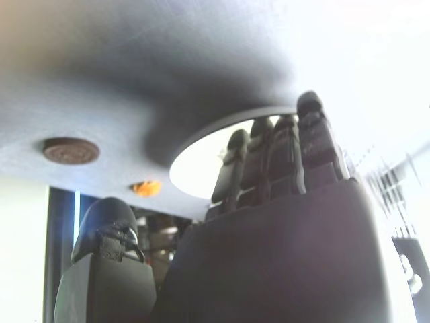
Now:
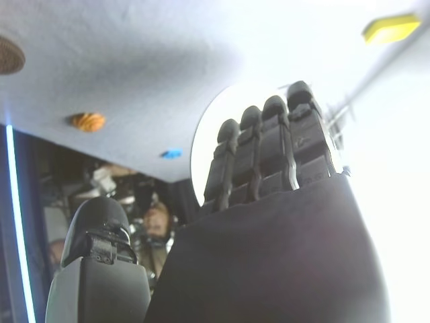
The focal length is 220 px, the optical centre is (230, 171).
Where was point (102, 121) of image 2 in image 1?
[158, 187]
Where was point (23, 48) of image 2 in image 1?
[100, 145]
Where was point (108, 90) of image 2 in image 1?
[168, 166]
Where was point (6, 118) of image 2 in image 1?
[78, 187]
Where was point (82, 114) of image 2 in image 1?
[142, 182]
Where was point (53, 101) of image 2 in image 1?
[119, 175]
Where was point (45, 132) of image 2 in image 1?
[108, 195]
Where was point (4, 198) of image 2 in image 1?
[66, 240]
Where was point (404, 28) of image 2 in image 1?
out of view
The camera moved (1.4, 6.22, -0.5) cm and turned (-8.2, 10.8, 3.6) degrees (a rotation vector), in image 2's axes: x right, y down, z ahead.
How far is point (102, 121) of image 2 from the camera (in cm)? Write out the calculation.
Match in image 1: (158, 187)
Lens distortion: small
Without the rotation = (158, 187) rotated by (8.2, -10.8, -3.6) degrees = (109, 162)
Disparity in y = 162 - 121 = 41 px
Pixels from centre = 162 - 171 = -9 px
Depth = (focal length × move down - pixels from centre × move ahead) / disparity = (220 × 6.22 - (-9) × (-0.5)) / 41 = (1368.4 - 4.5) / 41 = 1363.9 / 41 = 33.3 cm
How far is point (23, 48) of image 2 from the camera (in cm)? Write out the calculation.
Match in image 1: (100, 145)
Lens distortion: too large to triangulate
Depth by eye ≈ 18.6 cm
